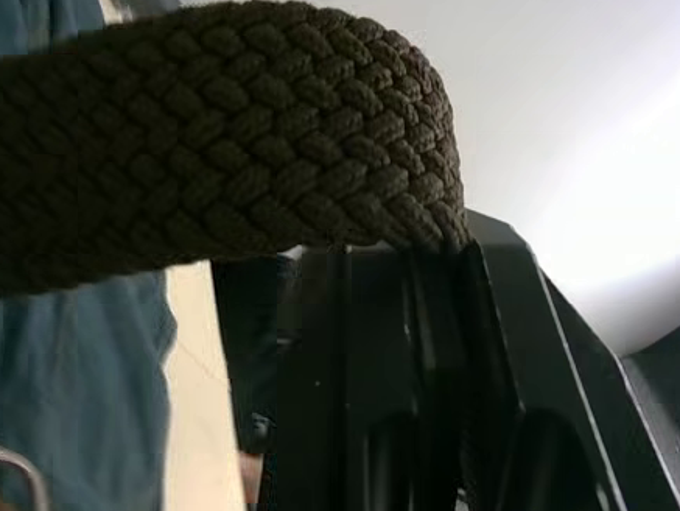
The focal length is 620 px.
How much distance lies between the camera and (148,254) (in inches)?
2.83

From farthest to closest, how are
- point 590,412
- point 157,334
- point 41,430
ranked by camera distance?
1. point 157,334
2. point 41,430
3. point 590,412

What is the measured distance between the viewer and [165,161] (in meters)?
0.068

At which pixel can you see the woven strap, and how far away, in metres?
(176,142), 0.068 metres

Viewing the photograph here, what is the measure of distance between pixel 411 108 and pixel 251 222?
0.023 metres

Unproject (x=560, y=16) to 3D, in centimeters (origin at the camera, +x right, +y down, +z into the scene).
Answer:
(30.3, -32.9, 81.4)

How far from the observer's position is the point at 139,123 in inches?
2.70

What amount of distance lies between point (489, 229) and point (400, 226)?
0.014 m

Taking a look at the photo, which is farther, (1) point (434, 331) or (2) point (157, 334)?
(2) point (157, 334)

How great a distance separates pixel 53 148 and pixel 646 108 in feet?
3.620

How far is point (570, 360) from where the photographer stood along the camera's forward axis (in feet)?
0.204

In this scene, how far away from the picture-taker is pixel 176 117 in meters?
0.068

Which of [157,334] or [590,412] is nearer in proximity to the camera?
[590,412]

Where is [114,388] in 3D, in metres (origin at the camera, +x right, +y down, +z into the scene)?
(-0.122, 0.071, 0.342)

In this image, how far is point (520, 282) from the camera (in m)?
0.069

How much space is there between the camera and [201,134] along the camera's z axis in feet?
0.220

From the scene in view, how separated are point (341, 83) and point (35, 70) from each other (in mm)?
36

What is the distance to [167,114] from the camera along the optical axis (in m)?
0.068
